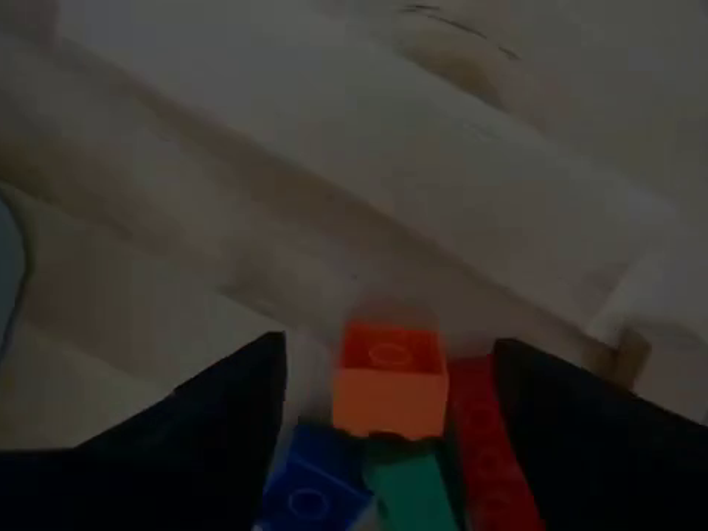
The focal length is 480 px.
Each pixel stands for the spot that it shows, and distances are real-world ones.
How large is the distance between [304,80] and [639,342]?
0.434 feet

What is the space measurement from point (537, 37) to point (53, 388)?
205mm

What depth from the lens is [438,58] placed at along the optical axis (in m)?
0.137

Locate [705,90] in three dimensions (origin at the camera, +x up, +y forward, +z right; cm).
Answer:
(4.9, 13.4, 9.9)

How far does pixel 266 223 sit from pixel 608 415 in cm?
11.4

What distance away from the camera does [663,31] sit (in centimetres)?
13.1

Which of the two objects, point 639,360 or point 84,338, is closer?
point 639,360

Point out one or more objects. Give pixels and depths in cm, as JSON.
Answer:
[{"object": "orange brick", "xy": [388, 378], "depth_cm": 13.1}]

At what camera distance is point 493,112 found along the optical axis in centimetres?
14.0

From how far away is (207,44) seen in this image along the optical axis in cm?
14.1

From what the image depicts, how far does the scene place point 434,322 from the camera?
16.1 centimetres

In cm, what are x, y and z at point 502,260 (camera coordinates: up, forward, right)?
(0.2, 15.3, 4.7)

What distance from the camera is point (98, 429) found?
0.604ft

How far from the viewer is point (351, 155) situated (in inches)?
5.79

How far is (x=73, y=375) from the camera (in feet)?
0.583

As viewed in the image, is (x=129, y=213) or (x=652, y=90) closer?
(x=652, y=90)

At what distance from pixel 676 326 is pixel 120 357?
0.630 ft

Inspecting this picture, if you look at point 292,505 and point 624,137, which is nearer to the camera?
point 624,137
